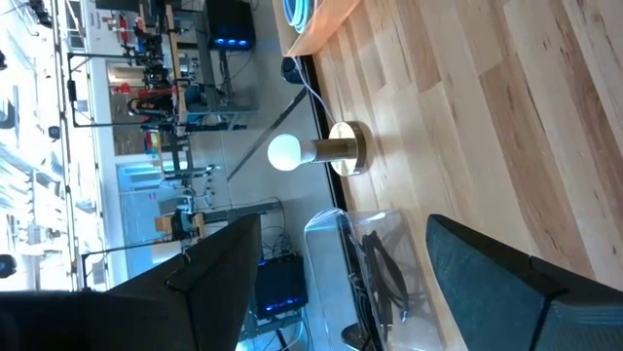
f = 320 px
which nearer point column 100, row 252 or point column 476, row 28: point column 476, row 28
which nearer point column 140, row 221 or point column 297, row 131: point column 297, row 131
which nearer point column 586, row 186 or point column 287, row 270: point column 586, row 186
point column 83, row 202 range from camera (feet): 13
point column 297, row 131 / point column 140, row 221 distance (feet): 9
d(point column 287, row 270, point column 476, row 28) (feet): 9
